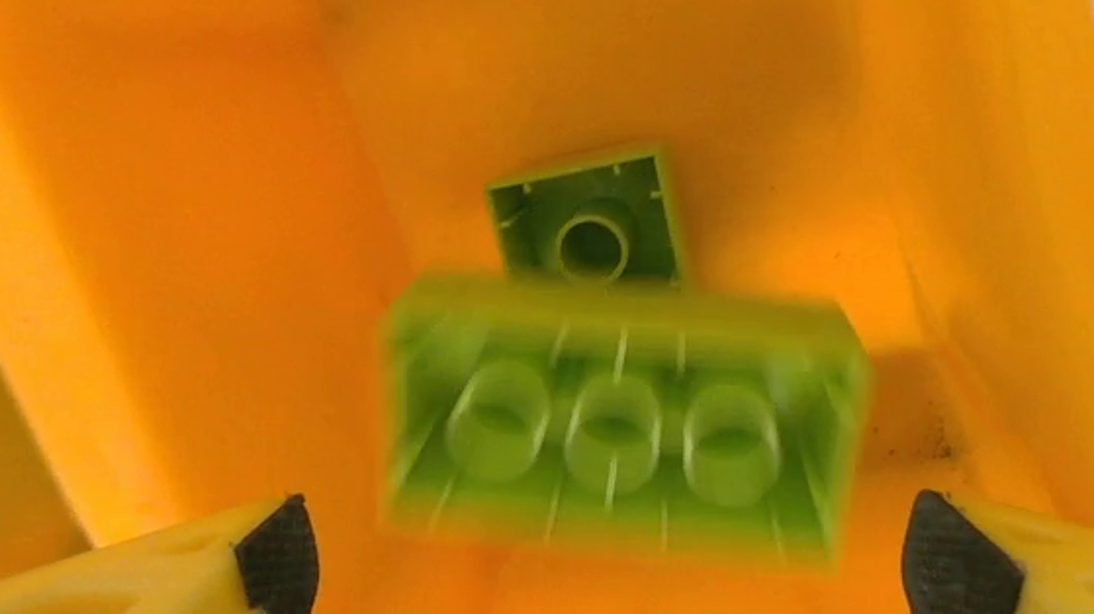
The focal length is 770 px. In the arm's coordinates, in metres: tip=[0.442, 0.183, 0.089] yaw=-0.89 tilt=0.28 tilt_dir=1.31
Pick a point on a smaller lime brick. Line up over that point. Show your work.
Smaller lime brick: pixel (590, 227)
Where the gripper would land: (629, 457)
Error right in the image ≈ -0.013 m
Error up in the image ≈ 0.026 m
Image right, in the arm's axes = (cos(yaw), sin(yaw)) = (cos(-0.89), sin(-0.89)) = (0.629, -0.777)
Image up, in the arm's axes = (-sin(yaw), cos(yaw)) = (0.777, 0.629)
Move = error right × image right + error up × image up = -0.013 × (0.629, -0.777) + 0.026 × (0.777, 0.629) = (0.012, 0.026) m
Target = tip + move = (0.442, 0.183) + (0.012, 0.026) = (0.454, 0.209) m
Distance to move = √(0.012² + 0.026²) = 0.029 m
Lined up before the move (within 0.02 m)? 0.029 ≥ 0.02, so no
